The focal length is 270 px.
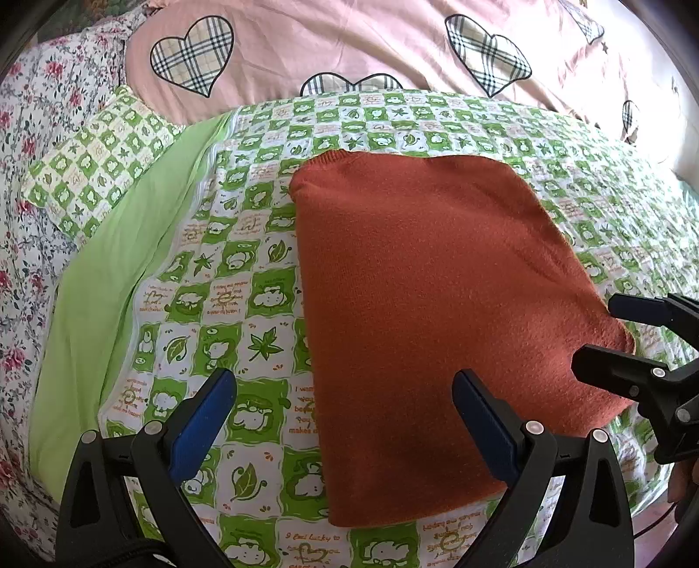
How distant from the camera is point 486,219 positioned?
0.195 meters

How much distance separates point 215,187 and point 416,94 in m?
0.394

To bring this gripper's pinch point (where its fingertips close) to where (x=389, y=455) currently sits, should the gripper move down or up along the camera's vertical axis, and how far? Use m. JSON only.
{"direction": "down", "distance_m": 0.045}

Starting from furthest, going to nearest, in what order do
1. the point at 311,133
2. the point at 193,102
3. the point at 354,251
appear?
the point at 193,102, the point at 311,133, the point at 354,251

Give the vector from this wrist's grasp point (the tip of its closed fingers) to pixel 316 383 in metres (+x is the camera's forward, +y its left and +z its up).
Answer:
(0.008, 0.014, -0.013)

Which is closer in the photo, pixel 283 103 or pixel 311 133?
pixel 311 133

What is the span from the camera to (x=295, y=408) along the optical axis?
158 millimetres

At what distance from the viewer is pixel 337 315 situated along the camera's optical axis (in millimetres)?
156

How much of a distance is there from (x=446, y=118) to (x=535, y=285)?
0.358 m

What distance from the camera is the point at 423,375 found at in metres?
0.133

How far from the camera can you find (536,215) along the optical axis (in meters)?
0.187

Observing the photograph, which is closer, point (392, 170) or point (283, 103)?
point (392, 170)

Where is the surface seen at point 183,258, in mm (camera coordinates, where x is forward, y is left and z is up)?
(253, 173, 38)

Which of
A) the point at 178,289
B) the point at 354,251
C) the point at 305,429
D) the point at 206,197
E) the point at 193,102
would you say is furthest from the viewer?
the point at 193,102

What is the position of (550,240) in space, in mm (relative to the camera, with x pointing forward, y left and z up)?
(174, -172, 45)

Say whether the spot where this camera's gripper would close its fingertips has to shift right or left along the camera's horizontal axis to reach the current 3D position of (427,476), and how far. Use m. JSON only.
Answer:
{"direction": "right", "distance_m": 0.042}

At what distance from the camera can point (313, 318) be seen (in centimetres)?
15.8

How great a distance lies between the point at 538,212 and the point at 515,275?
0.277 feet

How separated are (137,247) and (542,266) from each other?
0.438 metres

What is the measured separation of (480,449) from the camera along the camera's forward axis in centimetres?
8.1

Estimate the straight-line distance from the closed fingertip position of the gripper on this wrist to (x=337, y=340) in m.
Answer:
0.020

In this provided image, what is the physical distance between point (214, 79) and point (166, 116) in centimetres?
15.2

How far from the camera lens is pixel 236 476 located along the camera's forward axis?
0.129m

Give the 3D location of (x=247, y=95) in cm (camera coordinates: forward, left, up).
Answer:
(41.8, 19.7, 40.9)

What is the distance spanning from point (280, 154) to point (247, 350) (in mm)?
285

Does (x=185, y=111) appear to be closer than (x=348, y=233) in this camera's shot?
No

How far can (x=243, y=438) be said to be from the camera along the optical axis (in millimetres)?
146
